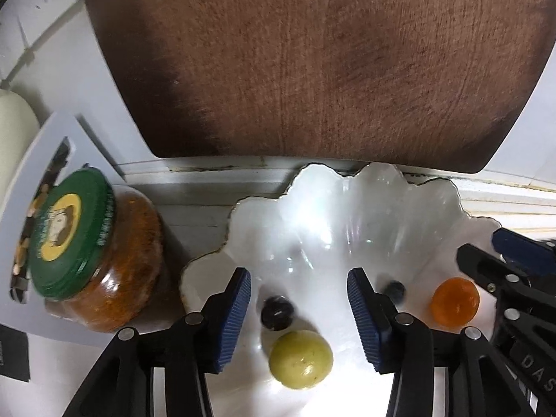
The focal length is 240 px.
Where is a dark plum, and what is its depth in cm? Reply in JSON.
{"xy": [277, 312], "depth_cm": 17.4}
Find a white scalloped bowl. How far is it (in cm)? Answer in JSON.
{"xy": [340, 212], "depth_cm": 20.5}
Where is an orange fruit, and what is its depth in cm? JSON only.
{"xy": [455, 307], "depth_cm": 15.3}
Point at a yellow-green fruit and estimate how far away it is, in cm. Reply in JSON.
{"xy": [300, 359], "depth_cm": 13.5}
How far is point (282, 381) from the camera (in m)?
0.137
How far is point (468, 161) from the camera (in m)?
0.145
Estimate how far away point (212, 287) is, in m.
0.155
